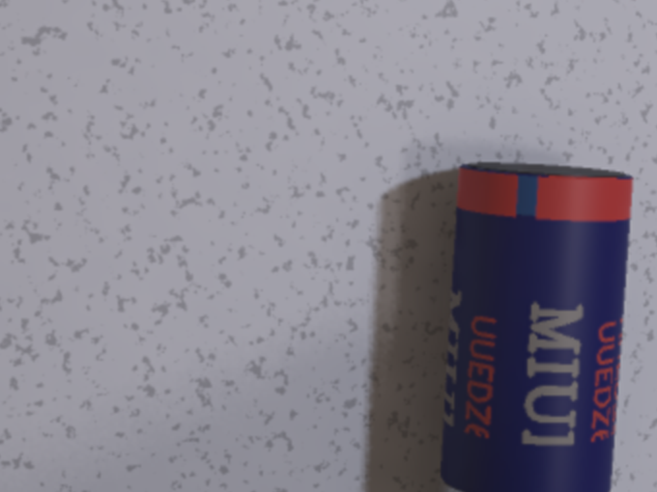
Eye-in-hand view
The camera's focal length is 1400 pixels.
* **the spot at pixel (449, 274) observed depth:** 177 mm
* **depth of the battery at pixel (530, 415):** 160 mm
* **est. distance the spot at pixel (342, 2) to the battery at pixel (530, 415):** 54 mm
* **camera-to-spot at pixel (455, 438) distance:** 166 mm
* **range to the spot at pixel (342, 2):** 169 mm
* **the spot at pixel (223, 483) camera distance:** 173 mm
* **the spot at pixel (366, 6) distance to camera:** 170 mm
